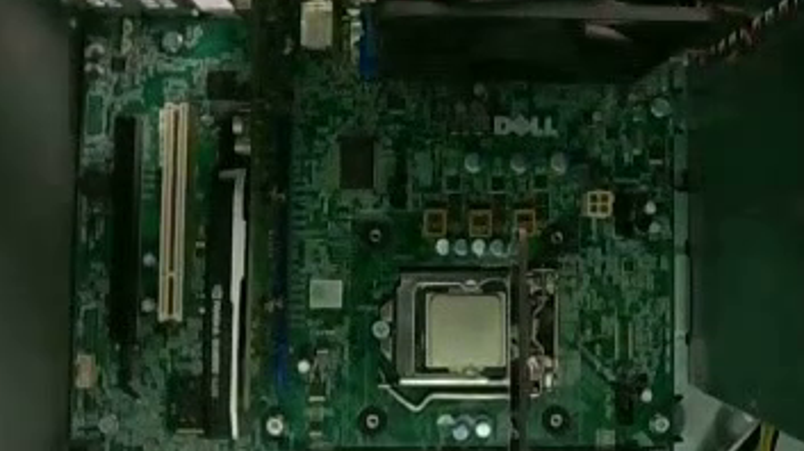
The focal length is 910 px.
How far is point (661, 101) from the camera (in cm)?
38.2
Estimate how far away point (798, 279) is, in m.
0.278
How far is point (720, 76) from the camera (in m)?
0.348
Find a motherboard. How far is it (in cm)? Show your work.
Location: (315, 231)
Edges: (76, 291), (677, 318)
Size in the image = √((677 - 76)² + (318 - 291)²) = 602 px
True size ≈ 24.6 cm
Depth = focal length · true size / size in the image = 910 · 24.6 / 602 = 37.2 cm
